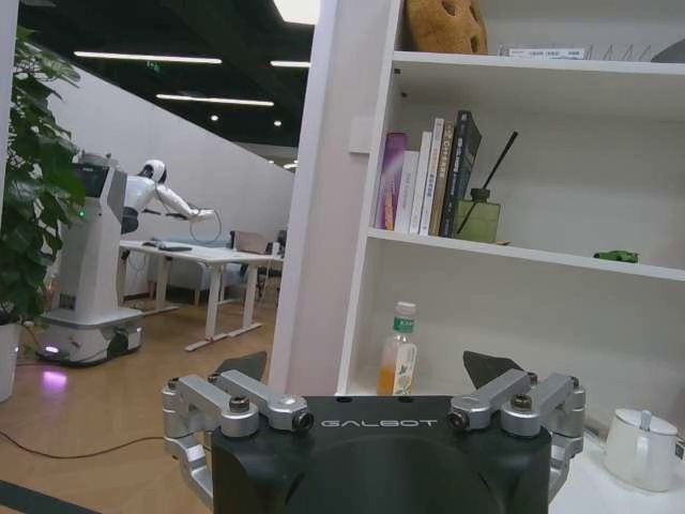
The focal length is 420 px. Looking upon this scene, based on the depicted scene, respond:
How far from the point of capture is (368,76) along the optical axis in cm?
107.3

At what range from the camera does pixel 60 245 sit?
219.3cm

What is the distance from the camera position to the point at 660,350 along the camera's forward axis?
0.935m

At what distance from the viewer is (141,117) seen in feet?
14.365

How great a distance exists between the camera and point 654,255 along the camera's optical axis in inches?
36.58

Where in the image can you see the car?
[615, 255]

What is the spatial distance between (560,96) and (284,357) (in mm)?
899

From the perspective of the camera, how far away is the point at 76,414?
2079 mm

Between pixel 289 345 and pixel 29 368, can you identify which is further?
pixel 29 368

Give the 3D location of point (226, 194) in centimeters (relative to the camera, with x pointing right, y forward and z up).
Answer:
(-162.5, 583.6, 94.9)

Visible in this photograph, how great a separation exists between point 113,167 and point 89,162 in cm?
15.1

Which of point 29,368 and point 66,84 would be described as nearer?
point 29,368

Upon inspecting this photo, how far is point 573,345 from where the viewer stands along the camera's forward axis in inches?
38.45

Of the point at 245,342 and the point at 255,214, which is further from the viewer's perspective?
the point at 255,214

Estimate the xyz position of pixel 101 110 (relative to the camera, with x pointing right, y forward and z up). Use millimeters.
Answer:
(-2263, 3903, 1419)

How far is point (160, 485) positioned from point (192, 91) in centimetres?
651.2

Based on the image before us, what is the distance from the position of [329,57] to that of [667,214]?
0.880 meters

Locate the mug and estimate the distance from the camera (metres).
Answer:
(638, 450), 0.647 metres

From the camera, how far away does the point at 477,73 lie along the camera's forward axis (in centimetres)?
81.5
